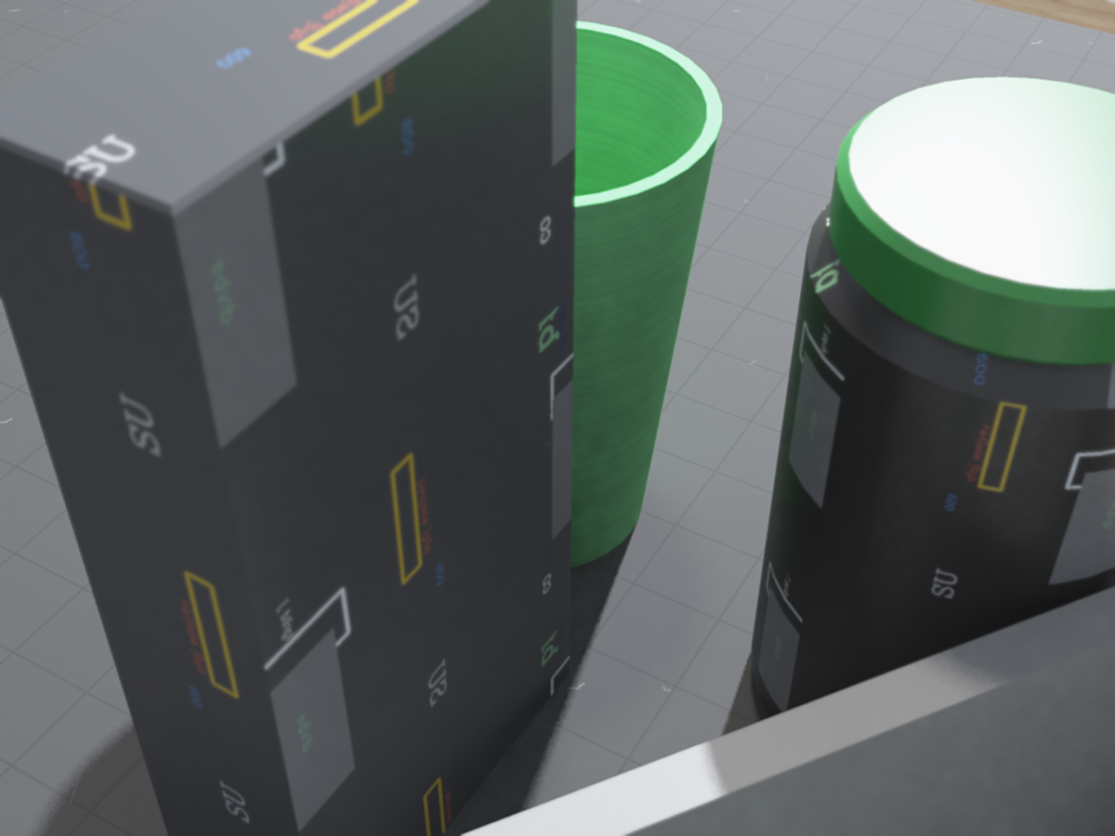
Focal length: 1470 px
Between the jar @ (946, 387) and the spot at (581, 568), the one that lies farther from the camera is the spot at (581, 568).
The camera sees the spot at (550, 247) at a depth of 25 cm.
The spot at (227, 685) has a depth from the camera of 23 cm.
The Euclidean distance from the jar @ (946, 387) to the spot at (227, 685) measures 12 cm.
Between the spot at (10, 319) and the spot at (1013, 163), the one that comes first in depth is the spot at (10, 319).
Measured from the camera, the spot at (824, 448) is 27 cm away.
